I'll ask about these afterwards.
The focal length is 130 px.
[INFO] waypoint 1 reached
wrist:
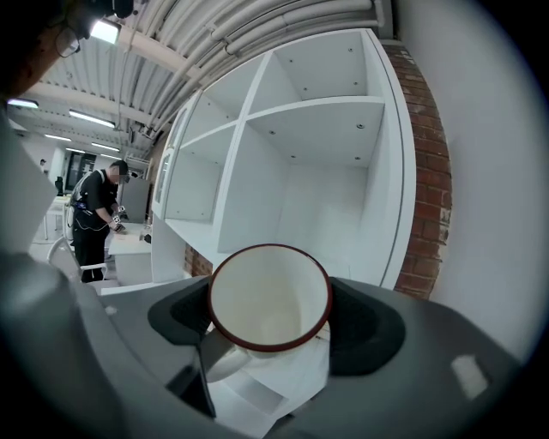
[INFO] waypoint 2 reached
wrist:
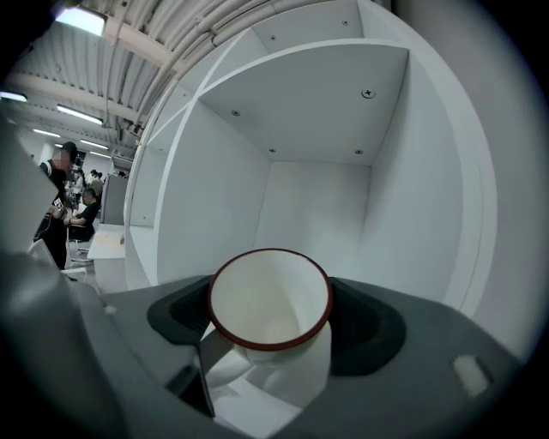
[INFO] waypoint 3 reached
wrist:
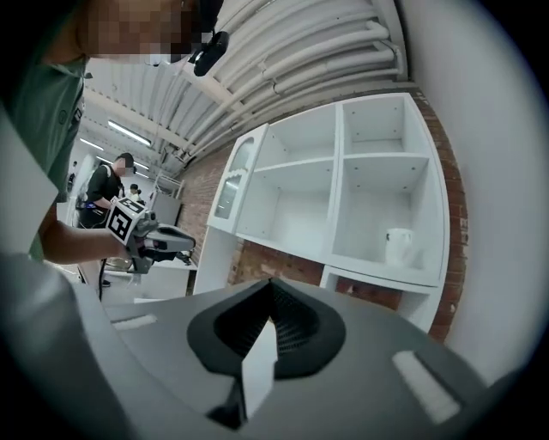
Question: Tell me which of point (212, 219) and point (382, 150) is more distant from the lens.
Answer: point (212, 219)

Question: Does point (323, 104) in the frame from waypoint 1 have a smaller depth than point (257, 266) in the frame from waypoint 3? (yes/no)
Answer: yes

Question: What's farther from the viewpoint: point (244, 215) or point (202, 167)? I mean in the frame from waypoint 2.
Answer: point (244, 215)

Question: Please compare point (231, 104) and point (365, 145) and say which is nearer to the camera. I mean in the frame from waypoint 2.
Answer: point (231, 104)

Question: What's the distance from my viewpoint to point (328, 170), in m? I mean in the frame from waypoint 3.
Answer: about 0.463 meters

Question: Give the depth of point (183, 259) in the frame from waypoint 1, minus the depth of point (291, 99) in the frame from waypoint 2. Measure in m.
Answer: 0.715 meters

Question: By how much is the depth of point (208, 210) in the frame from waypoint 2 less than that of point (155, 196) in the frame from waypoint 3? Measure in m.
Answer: 1.850 meters

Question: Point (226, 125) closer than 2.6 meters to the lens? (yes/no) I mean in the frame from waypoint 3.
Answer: yes

